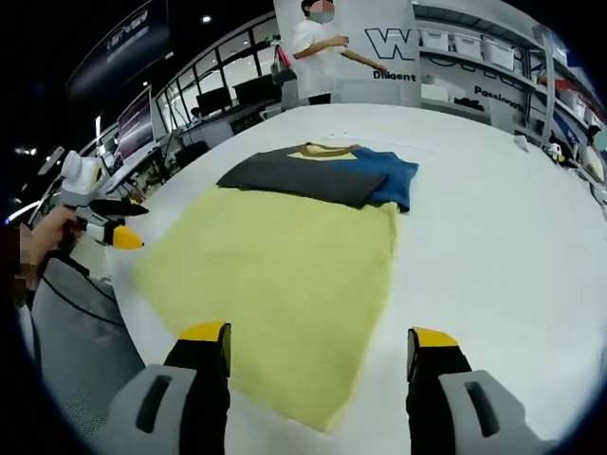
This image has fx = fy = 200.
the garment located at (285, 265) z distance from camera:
19.8 cm
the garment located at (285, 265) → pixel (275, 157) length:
28.9 cm
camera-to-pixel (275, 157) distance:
39.9 cm
